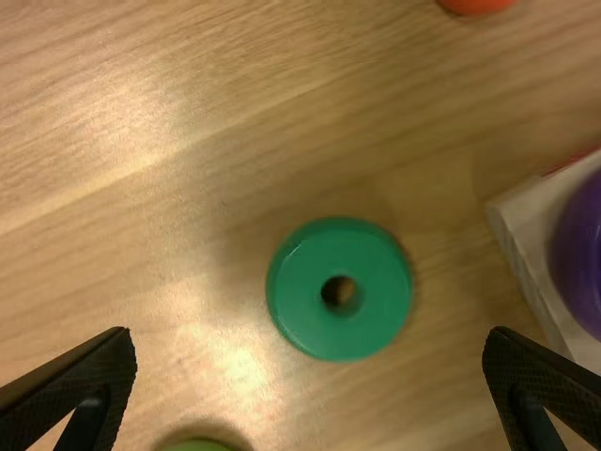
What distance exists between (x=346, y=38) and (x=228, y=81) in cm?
5.1

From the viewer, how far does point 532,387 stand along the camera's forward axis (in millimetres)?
65

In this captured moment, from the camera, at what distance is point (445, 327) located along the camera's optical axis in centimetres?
16.0

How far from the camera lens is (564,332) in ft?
0.46

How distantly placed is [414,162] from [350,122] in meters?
0.03

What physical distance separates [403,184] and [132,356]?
117 millimetres

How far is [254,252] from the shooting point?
0.513ft

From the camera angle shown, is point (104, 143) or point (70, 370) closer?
point (70, 370)

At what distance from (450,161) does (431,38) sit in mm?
51

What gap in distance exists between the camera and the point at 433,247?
6.17 inches

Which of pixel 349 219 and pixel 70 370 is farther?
pixel 349 219

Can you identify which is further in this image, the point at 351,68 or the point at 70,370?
the point at 351,68

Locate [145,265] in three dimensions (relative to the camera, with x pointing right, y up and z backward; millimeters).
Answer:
(-68, -18, -156)

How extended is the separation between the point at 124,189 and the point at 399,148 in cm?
11.6

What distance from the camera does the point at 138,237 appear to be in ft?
0.51

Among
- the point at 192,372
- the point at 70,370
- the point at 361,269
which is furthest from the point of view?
the point at 192,372

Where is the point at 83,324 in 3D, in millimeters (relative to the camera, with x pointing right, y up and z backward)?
(-96, -44, -159)

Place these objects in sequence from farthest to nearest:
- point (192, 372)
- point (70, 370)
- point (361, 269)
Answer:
point (192, 372), point (361, 269), point (70, 370)

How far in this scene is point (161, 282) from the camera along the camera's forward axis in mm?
157

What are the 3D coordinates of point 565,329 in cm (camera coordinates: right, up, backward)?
(10.0, -4.0, -13.9)

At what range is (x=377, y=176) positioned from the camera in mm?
154

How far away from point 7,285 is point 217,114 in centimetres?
11.7

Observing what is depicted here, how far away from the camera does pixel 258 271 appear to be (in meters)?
0.16
